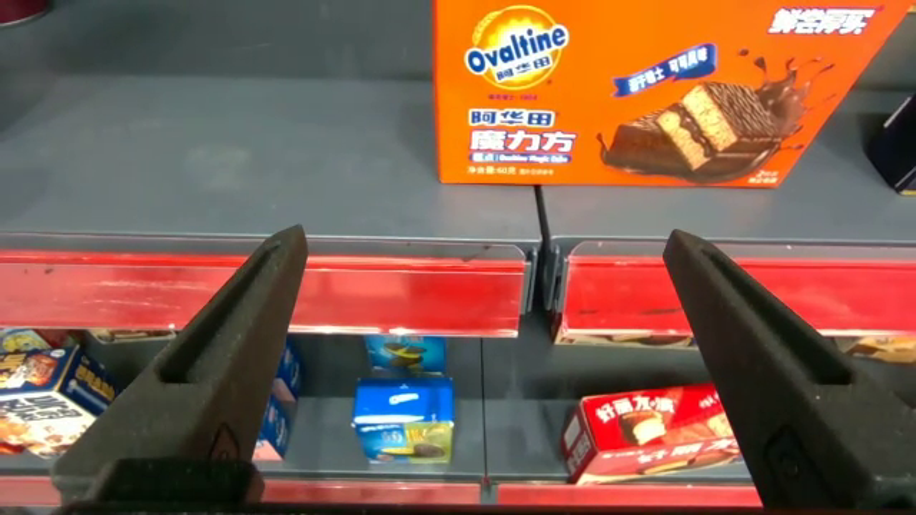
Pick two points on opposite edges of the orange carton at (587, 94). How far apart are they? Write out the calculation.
Actual size ≈ 17.5 cm
Edges: (435, 94), (846, 94)
Size in pixels = 846 - 435 = 411 px
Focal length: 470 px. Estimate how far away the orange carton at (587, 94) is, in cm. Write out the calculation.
Depth = focal length × actual size / size in pixels = 470 × 17.5 / 411 = 20.0 cm
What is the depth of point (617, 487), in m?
0.535
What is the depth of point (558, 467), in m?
0.551
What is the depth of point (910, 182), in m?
0.230
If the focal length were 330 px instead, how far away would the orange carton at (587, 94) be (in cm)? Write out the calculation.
Depth = focal length × actual size / size in pixels = 330 × 17.5 / 411 = 14.1 cm
